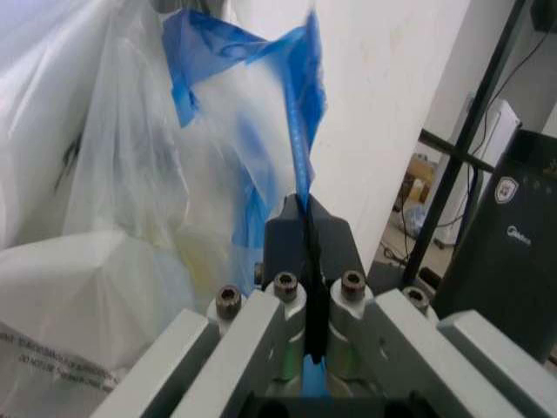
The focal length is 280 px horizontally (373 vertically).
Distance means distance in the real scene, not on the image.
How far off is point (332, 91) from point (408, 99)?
20.1cm

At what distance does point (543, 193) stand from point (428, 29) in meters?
0.336

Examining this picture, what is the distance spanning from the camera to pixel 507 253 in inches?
22.22

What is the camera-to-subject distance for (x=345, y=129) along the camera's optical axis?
42.7 cm

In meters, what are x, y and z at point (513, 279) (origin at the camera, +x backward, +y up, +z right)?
(-0.556, -0.105, 0.474)

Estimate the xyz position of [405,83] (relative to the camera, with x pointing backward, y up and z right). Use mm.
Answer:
(-479, 162, 220)

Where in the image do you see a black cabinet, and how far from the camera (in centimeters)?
(513, 226), 56.3 centimeters

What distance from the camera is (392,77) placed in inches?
17.78

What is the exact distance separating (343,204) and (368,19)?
0.217 meters

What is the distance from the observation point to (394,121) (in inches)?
19.67

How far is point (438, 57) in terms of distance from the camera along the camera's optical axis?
515mm

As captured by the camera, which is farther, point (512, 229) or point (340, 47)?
point (512, 229)

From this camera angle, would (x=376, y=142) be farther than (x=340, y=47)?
Yes

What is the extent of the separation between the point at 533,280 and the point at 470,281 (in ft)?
0.337

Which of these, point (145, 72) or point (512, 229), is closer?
point (145, 72)

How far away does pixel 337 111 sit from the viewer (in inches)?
15.78

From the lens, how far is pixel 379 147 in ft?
1.636

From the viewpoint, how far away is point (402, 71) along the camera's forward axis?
1.515 feet
